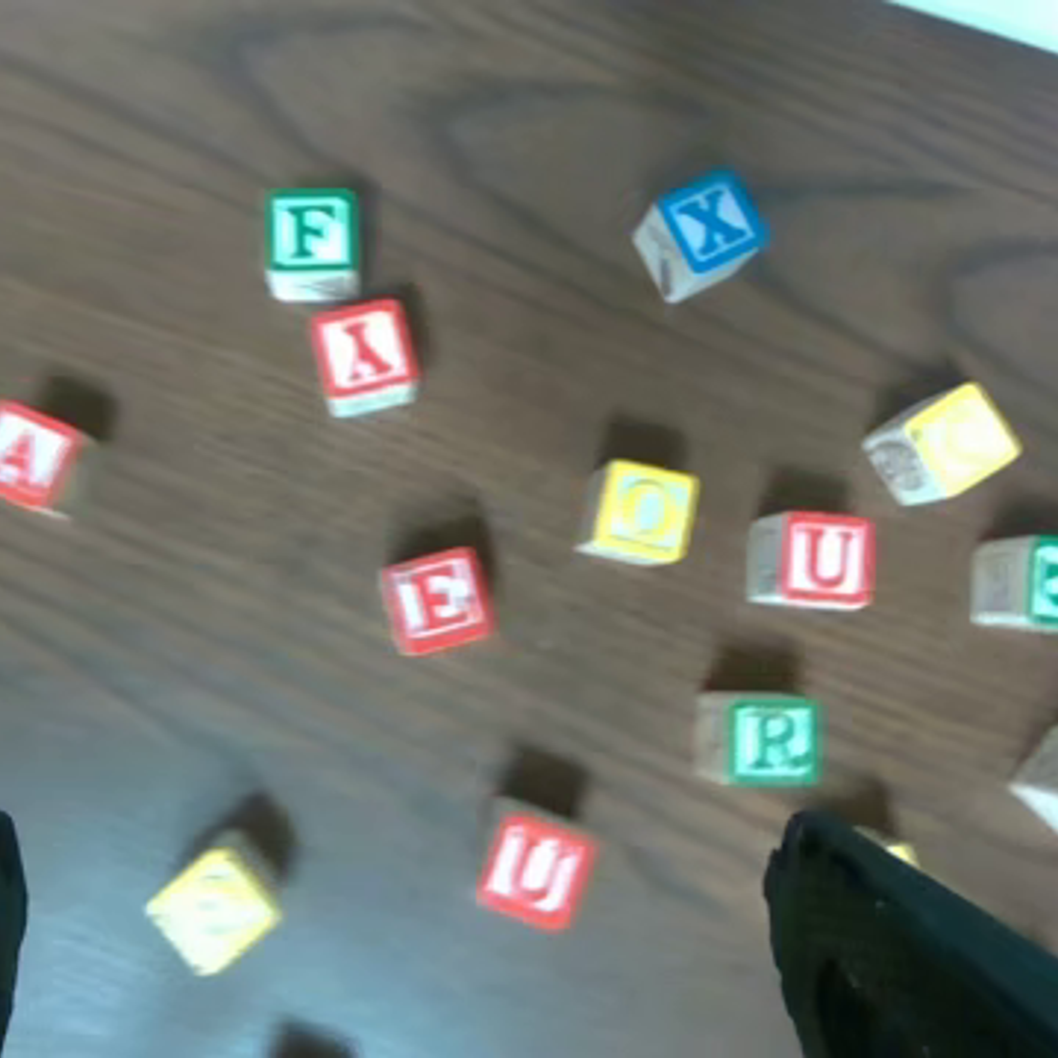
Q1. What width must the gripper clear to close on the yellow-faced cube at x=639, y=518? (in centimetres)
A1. The breadth of the yellow-faced cube at x=639, y=518 is about 3.4 centimetres.

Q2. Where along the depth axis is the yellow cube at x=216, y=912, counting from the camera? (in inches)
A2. The yellow cube at x=216, y=912 is at a depth of 12.0 inches.

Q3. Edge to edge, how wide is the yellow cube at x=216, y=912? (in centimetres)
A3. The yellow cube at x=216, y=912 is approximately 3.6 centimetres in width.

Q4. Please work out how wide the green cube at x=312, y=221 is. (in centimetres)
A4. The physical width of the green cube at x=312, y=221 comes out to 3.1 centimetres.

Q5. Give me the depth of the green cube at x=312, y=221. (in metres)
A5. Looking through the camera, the green cube at x=312, y=221 is about 0.327 metres away.

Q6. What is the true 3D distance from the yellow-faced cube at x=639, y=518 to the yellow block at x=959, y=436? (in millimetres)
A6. A string stretched from the yellow-faced cube at x=639, y=518 to the yellow block at x=959, y=436 would measure 113 millimetres.

